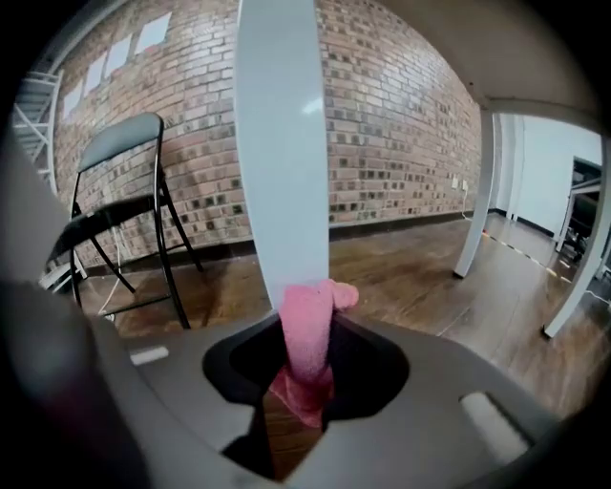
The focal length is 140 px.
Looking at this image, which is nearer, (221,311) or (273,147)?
(273,147)

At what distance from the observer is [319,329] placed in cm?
8.5

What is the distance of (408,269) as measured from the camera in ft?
1.891

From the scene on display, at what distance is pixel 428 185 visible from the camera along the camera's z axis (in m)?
0.899

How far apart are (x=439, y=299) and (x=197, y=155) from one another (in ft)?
3.875

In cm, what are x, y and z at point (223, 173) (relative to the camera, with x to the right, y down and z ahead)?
(-40.7, -31.7, 58.2)

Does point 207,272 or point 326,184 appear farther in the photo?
point 207,272

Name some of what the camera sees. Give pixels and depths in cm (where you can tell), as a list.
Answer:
- upright white square table leg (282, 144): 7.6 cm
- black folding metal chair (110, 205)
- bunched pink fabric cloth (307, 329): 8.4 cm
- red brick wall (401, 125): 67.2 cm
- brown wooden floor (420, 287): 46.9 cm

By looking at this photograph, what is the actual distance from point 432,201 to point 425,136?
531mm

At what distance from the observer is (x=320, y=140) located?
0.263ft

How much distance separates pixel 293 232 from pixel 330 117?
792mm

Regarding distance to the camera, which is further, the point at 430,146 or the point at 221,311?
the point at 430,146

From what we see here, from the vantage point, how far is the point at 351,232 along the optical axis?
875mm

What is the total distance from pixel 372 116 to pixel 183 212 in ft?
3.748

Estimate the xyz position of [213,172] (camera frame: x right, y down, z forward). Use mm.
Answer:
(-457, -322, 567)

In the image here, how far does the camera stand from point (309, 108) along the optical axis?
7.1 cm

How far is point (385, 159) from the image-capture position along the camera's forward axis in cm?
74.5

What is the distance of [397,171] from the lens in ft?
2.602
